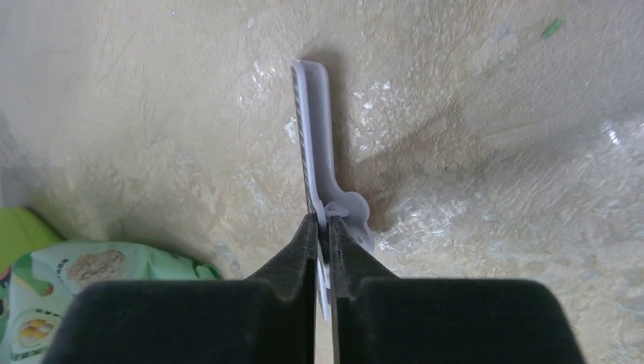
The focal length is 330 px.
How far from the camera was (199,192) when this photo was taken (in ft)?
0.749

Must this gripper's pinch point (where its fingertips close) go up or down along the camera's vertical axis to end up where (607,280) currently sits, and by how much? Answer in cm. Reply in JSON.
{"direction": "down", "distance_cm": 2.1}

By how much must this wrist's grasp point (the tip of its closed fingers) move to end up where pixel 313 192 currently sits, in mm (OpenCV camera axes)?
(-5, -13, -1)

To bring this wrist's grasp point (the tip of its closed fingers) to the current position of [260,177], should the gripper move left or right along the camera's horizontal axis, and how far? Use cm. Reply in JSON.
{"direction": "left", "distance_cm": 3.7}

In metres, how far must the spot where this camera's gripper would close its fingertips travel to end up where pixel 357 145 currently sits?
0.037

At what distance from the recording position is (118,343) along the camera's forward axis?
3.0 centimetres

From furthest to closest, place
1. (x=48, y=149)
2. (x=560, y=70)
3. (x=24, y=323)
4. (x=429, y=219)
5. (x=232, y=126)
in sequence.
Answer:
(x=48, y=149) → (x=24, y=323) → (x=232, y=126) → (x=429, y=219) → (x=560, y=70)

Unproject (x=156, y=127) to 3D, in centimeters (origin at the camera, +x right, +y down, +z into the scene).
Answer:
(-11.2, -4.0, 21.5)

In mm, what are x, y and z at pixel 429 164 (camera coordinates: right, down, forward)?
(43, -10, 139)

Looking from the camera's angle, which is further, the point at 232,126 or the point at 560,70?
the point at 232,126

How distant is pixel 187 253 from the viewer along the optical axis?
27.9 centimetres

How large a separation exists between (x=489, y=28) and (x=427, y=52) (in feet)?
0.068

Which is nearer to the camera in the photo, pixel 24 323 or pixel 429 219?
pixel 429 219

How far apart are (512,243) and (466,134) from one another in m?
0.052

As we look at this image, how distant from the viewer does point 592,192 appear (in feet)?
0.378

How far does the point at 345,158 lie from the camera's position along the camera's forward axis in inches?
6.18

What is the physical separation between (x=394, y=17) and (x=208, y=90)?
10.7cm

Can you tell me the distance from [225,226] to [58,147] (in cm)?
19.8

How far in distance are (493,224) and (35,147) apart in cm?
40.9

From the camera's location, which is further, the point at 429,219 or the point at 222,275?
the point at 222,275

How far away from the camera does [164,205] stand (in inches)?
10.17

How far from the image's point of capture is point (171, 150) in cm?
22.0

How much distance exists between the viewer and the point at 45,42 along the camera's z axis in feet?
0.750

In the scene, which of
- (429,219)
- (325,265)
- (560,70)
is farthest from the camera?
(429,219)

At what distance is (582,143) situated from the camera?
0.110 m

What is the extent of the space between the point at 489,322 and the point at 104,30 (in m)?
0.245

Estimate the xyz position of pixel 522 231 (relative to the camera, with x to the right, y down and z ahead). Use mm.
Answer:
(79, 18, 134)
